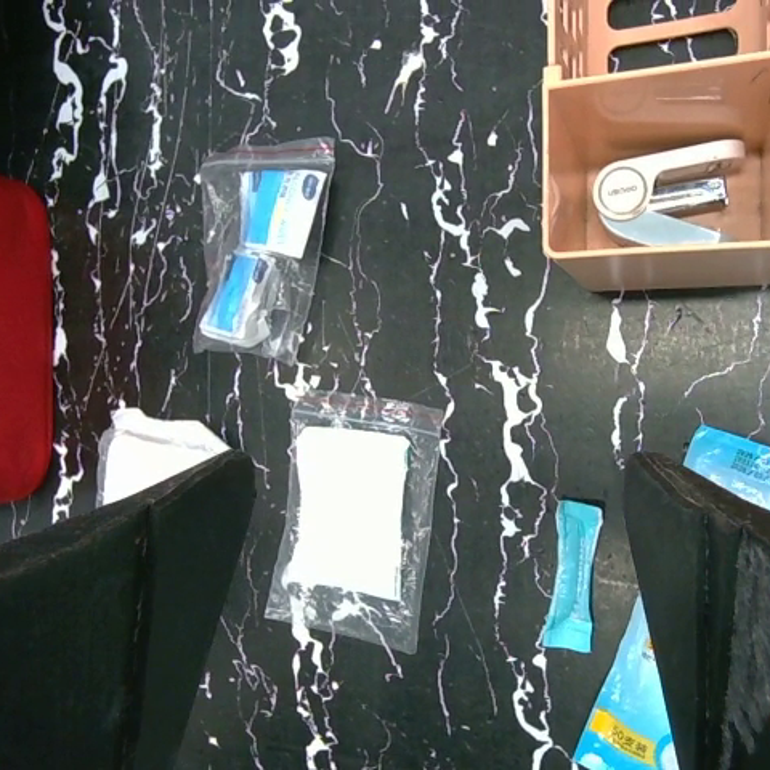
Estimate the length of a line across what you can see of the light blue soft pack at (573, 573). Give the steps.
True size ≈ 7.5 cm
Endpoints: (565, 648), (582, 502)
Size in the image = √((582 - 565)² + (648 - 502)²) = 147 px
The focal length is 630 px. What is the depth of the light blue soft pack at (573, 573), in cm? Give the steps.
Distance from the camera = focal length · true size / size in the image = 630 · 7.5 / 147 = 32.1 cm
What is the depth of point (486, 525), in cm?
32.8
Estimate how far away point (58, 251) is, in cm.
42.4
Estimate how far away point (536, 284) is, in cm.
31.8
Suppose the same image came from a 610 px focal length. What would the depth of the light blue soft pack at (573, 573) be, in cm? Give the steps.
Distance from the camera = focal length · true size / size in the image = 610 · 7.5 / 147 = 31.1 cm
